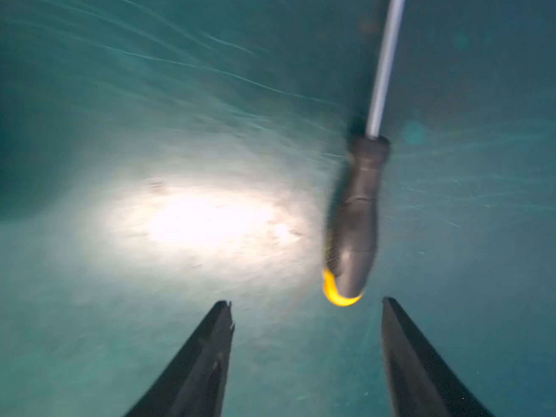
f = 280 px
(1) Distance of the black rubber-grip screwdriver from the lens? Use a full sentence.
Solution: Looking through the camera, the black rubber-grip screwdriver is about 13.7 cm away.
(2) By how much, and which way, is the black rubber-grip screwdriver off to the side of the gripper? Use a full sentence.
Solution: The lateral move that lines the hand up with the black rubber-grip screwdriver is 2.2 cm to the right.
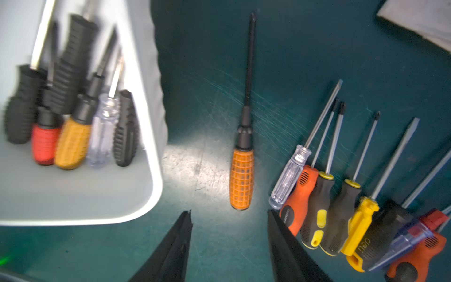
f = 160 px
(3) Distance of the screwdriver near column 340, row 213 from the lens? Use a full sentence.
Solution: Looking through the camera, the screwdriver near column 340, row 213 is about 17.0 cm away.
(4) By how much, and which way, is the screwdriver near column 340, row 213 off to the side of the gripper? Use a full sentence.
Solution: The lateral move that lines the hand up with the screwdriver near column 340, row 213 is 11.9 cm to the right.
